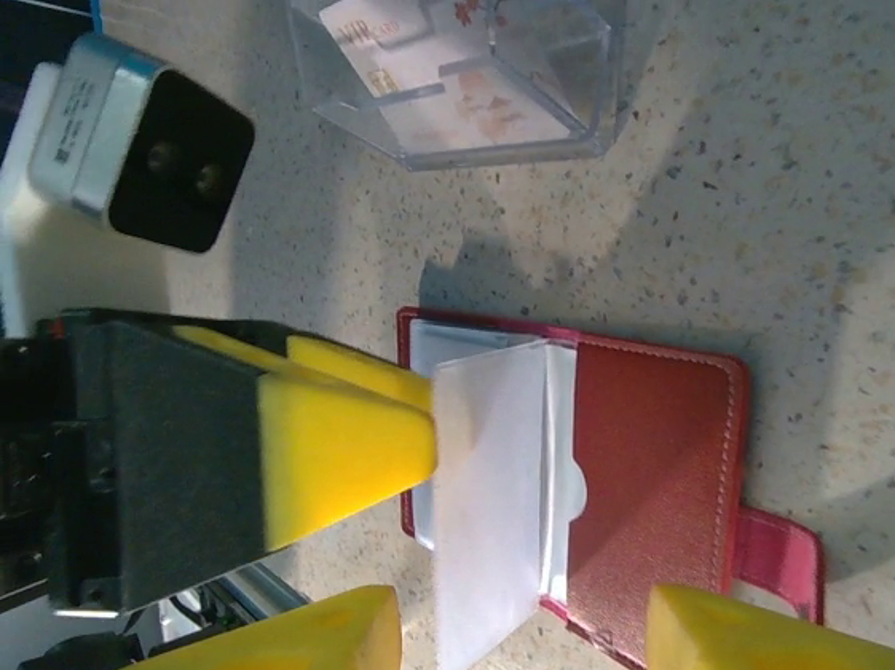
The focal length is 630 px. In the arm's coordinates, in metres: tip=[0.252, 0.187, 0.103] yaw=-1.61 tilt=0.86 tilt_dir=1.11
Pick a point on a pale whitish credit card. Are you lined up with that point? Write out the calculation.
Pale whitish credit card: at (490, 114)
Spot straight below the gripper: (793, 482)
Offset right in the picture ~ -0.109 m
Offset up in the picture ~ 0.110 m
Picture right, in the arm's axes = (cos(yaw), sin(yaw)) = (cos(-1.61), sin(-1.61)) = (-0.039, -0.999)
Picture up, in the arm's axes = (-sin(yaw), cos(yaw)) = (0.999, -0.039)
Move = offset right * picture right + offset up * picture up = -0.109 * (-0.039, -0.999) + 0.110 * (0.999, -0.039) = (0.114, 0.105) m
Target = tip + move = (0.252, 0.187) + (0.114, 0.105) = (0.366, 0.292) m
Distance to move = sqrt(0.114**2 + 0.105**2) = 0.155 m
Lined up (within 0.02 m)? 0.155 >= 0.02, so no
